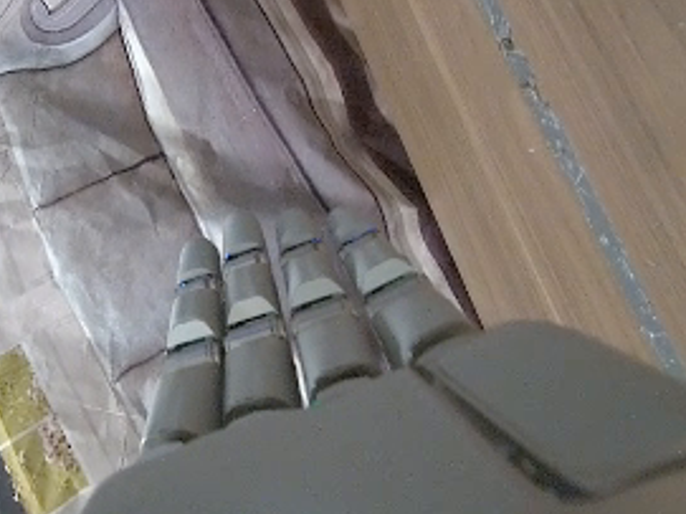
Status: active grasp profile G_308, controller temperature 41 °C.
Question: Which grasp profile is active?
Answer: The active grasp profile is G_308.

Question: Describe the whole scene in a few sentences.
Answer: A grey robotic hand with jointed fingers reaches over a crumpled, printed sheet in grey and pale purple tones. To the right is a brown wood-grain surface with a grey strip running across it. A patch of yellow-green shows at the lower left.

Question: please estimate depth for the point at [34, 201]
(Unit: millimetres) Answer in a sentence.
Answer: By my estimate, the point at [34, 201] is 525 mm from the camera.

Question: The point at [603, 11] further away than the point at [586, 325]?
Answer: No.

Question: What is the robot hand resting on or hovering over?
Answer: The robot hand is over a wrinkled, greyish printed sheet with dark lines on it.

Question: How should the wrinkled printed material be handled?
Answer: Pinch it gently by an edge and lift it slowly so that it doesn't tear or crease further.

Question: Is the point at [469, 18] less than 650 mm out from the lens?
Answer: Yes.

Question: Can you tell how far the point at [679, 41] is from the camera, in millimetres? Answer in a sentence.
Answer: The camera is separated from the point at [679, 41] by 224 mm.

